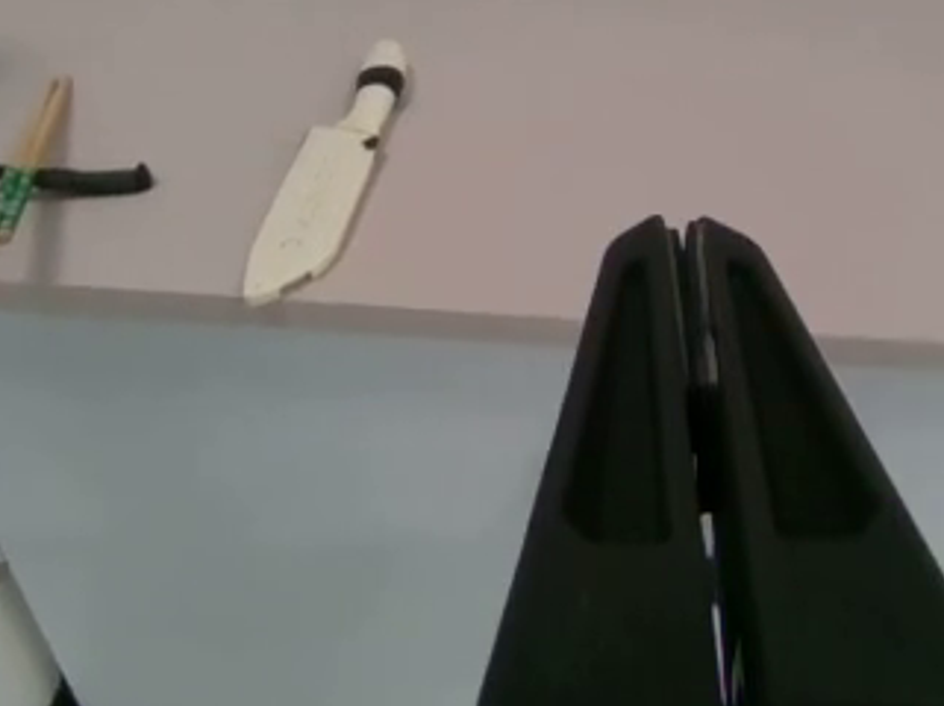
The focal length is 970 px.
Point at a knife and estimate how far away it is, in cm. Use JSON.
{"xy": [327, 192], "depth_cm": 48.7}
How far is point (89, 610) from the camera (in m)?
0.657
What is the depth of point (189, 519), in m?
0.593
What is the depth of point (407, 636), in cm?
68.1
